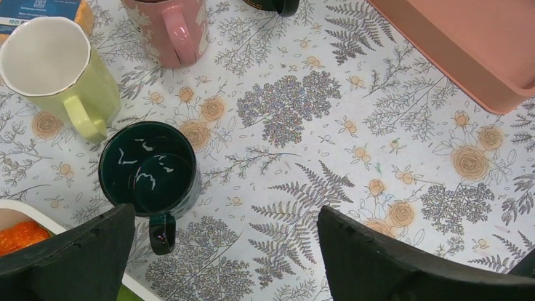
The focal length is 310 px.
If the robot was trying to centre the pink mug near (169, 20), did its aim overshoot to the right?
[a] no
[b] yes
b
Which is nearer to bumping into the top border of the picture: the pink mug near (169, 20) or the light green mug near (52, 67)?
[a] the light green mug
[b] the pink mug
b
If the camera image were flipped horizontally, on which side of the pink mug near (169, 20) would the light green mug near (52, 67) appear, left or right?
[a] right
[b] left
a
Which side of the photo is the light green mug near (52, 67) not on, left or right?
[a] right
[b] left
a
Suppose the image is a map with north at the top. Is the pink mug near (169, 20) north of the light green mug near (52, 67)?
[a] yes
[b] no
a
